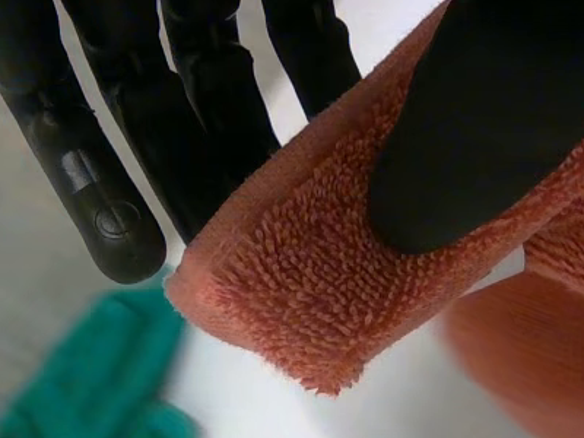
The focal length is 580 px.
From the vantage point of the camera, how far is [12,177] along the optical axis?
0.569 metres

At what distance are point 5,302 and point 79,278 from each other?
78mm

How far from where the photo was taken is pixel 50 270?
1.960 feet

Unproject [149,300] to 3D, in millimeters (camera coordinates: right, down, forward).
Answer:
(-118, 67, 467)

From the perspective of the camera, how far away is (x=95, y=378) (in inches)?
15.77

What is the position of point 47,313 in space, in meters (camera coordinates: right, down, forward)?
(-0.263, 0.101, 0.602)

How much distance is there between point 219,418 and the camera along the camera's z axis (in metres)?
0.356

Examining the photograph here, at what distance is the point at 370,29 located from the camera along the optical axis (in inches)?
20.76

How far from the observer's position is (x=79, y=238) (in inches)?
23.81

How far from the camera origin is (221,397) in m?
0.368

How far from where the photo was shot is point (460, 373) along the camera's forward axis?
233 mm

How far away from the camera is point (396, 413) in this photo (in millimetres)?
246

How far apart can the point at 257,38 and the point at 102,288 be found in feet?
1.063

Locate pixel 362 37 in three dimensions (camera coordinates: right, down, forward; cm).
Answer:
(6.3, -16.3, 53.3)
